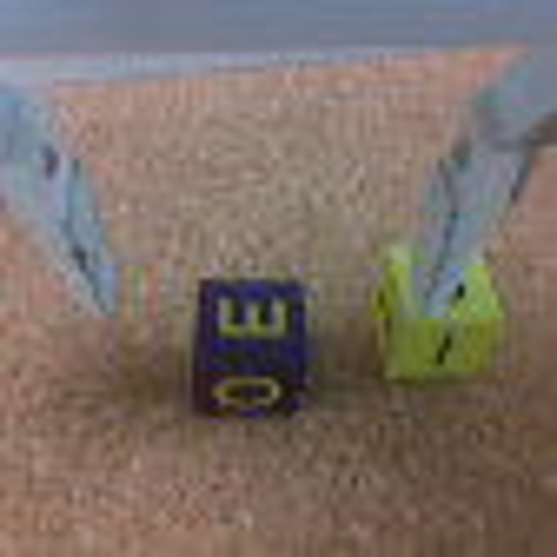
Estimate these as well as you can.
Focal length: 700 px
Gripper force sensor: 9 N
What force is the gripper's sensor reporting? The gripper's force sensor reads 9 N.
From the camera, how far is the purple block seen at (248,348) in cm? 21.4 centimetres
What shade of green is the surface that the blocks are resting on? It's not green; it's tan-brown.
Estimate the distance between the camera and the yellow block seen at (440,321). [cm] 22.8 centimetres
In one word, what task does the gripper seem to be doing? Grasping
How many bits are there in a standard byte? Eight bits
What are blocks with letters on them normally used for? Playing and learning letters
